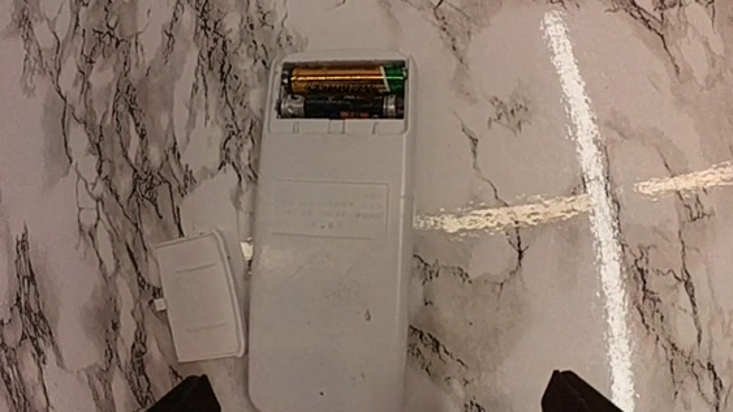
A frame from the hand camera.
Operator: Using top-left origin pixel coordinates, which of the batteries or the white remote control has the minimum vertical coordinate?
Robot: the batteries
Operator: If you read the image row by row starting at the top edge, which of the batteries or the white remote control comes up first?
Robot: the batteries
